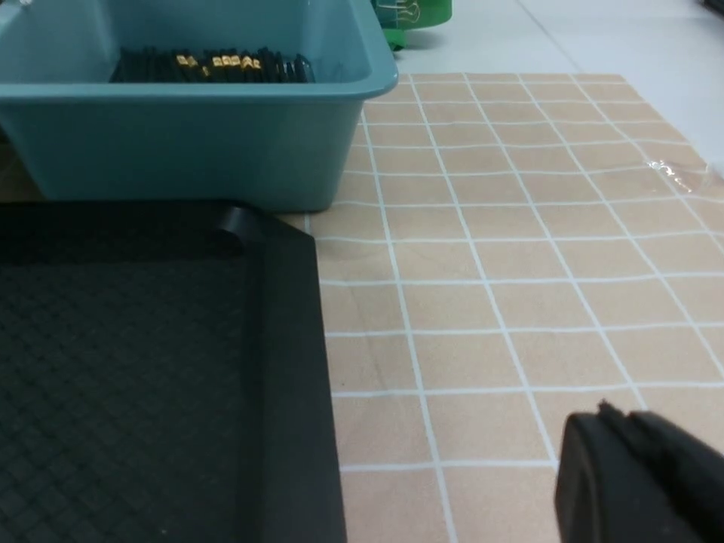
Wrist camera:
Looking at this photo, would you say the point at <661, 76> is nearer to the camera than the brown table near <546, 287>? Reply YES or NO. NO
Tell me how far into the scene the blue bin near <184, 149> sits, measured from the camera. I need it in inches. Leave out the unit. 14.2
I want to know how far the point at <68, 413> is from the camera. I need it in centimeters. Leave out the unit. 27.3
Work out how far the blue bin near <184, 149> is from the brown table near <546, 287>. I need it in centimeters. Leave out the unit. 20.5
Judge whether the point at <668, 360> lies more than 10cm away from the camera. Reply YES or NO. YES
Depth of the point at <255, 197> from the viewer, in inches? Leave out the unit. 15.6
